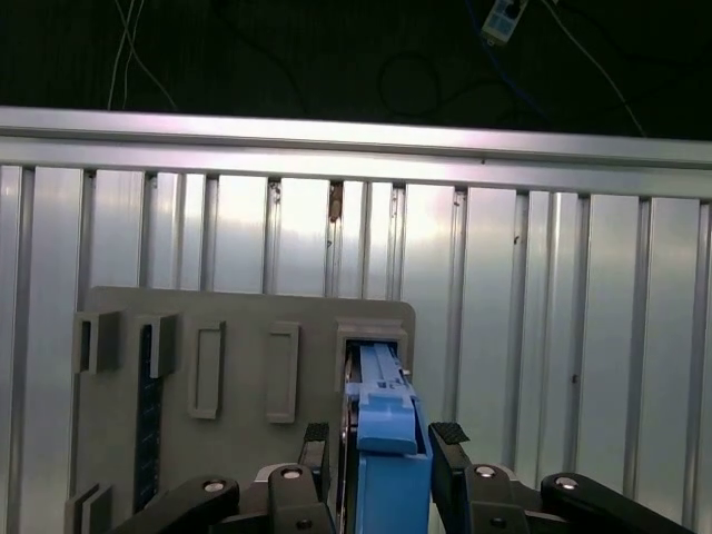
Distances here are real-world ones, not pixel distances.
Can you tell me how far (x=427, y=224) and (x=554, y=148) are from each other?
9.4 cm

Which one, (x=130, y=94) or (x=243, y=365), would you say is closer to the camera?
(x=243, y=365)

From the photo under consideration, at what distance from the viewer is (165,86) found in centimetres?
111.3

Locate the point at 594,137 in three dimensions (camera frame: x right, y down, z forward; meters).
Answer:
(0.155, -0.087, 0.282)

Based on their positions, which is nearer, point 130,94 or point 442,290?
point 442,290

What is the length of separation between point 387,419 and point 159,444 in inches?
8.27

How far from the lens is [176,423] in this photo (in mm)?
274

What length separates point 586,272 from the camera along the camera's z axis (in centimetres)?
28.4

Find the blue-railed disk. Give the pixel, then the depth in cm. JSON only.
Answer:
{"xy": [383, 411], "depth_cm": 12.7}

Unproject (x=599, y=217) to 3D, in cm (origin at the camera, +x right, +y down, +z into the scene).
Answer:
(15.9, -3.5, 28.3)

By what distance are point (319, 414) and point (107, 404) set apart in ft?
0.439

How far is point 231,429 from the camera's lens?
0.273 m

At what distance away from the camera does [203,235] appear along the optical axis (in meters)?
0.283

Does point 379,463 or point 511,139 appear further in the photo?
point 511,139

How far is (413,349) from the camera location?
0.914 ft

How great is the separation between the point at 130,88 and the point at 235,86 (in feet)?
0.882

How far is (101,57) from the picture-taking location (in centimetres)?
111.5

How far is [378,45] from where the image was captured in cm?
110.5
